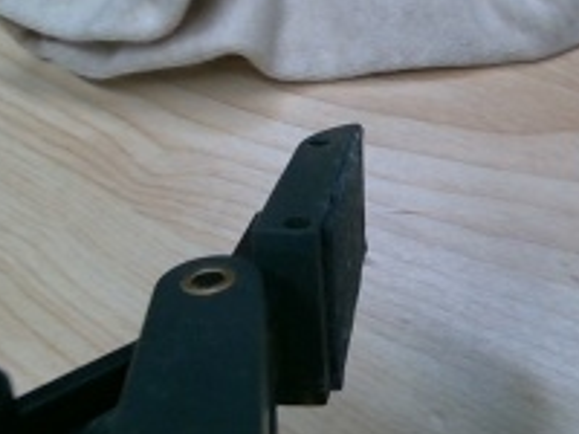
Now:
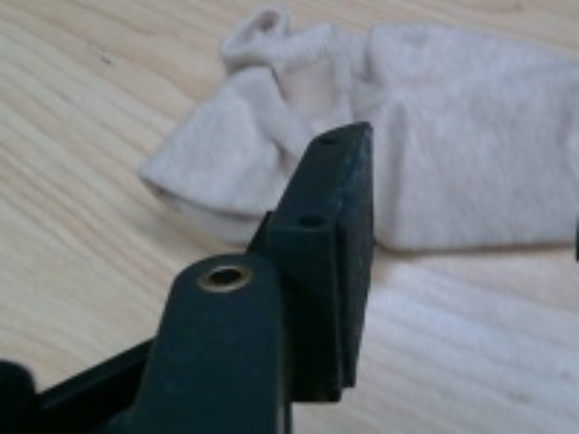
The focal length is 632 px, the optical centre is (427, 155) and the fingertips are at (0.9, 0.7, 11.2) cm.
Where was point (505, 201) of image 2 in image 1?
[394, 22]
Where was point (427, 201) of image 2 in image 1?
[312, 29]
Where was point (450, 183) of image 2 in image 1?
[336, 10]
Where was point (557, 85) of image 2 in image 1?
out of view
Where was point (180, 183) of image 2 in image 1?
[36, 16]
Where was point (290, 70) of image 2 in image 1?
out of view
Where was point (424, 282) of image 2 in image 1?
[312, 111]
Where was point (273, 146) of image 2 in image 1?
out of view
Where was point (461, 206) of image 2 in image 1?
[348, 32]
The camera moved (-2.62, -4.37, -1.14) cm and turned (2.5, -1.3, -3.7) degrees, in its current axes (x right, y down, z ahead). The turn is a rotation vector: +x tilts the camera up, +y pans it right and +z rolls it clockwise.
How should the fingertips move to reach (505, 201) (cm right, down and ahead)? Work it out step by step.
Same point in image 1: (394, 22)
Lens distortion: small
With the camera's turn undone = (394, 22) rotated by (-2.5, 1.3, 3.7) degrees = (416, 49)
Shift in y = 49 - 201 = -152 px
Pixels from centre = 49 - 155 = -106 px
Depth = (focal length * move down - pixels from centre * move ahead) / shift = (632 * (-4.37) - (-106) * (-1.14)) / (-152) = (-2761.84 - 120.84) / (-152) = -2882.68 / (-152) = 19.0 cm
Right of the camera = (x - centre x) * depth / focal length = (505 - 427) * 19.0 / 632 = 2.3 cm
Down from the camera = (y - centre y) * depth / focal length = (201 - 155) * 19.0 / 632 = 1.4 cm
From the fingertips = (right, down, depth) - fingertips = (2.3, 1.4, 19.0) - (0.9, 0.7, 11.2) = (1.4, 0.7, 7.8) cm
Is that point where the fingertips would close? no
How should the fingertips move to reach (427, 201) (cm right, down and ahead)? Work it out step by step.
Same point in image 1: (312, 29)
Lens distortion: small
With the camera's turn undone = (312, 29) rotated by (-2.5, 1.3, 3.7) degrees = (335, 51)
Shift in y = 51 - 201 = -150 px
Pixels from centre = 51 - 155 = -104 px
Depth = (focal length * move down - pixels from centre * move ahead) / shift = (632 * (-4.37) - (-104) * (-1.14)) / (-150) = (-2761.84 - 118.56) / (-150) = -2880.4 / (-150) = 19.2 cm
Right of the camera = (x - centre x) * depth / focal length = (427 - 427) * 19.2 / 632 = 0.0 cm
Down from the camera = (y - centre y) * depth / focal length = (201 - 155) * 19.2 / 632 = 1.4 cm
From the fingertips = (right, down, depth) - fingertips = (0.0, 1.4, 19.2) - (0.9, 0.7, 11.2) = (-0.9, 0.7, 8.0) cm
Is that point where the fingertips would close? no
